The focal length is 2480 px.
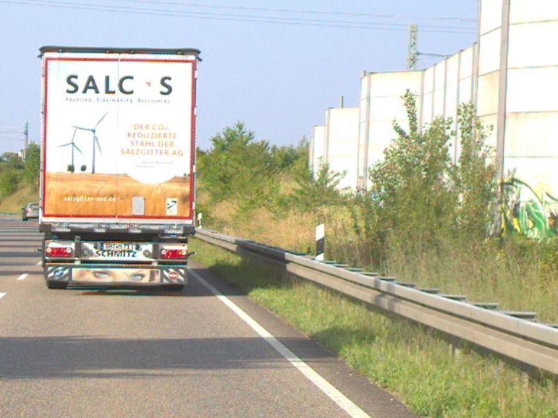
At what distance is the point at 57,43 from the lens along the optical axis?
3935cm

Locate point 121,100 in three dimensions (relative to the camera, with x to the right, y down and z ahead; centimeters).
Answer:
(-252, -172, 3953)

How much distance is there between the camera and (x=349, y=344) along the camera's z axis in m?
25.9

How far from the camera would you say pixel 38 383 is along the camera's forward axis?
67.1 ft

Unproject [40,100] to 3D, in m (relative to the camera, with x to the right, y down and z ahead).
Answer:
(-3.81, -1.72, 39.52)

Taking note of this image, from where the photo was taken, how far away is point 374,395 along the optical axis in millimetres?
19467

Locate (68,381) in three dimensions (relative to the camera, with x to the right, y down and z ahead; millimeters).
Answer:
(-1758, 1435, 20680)

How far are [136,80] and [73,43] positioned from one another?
116 cm

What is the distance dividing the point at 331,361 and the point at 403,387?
3.41m

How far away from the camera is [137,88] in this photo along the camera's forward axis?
39546mm

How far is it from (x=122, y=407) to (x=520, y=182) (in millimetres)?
29922

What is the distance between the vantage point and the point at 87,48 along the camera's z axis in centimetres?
3941

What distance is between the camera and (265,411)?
18174mm

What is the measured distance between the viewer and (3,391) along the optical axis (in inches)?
769

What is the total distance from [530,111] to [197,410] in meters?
39.7

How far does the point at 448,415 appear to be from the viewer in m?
17.3

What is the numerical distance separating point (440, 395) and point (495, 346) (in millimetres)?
3532
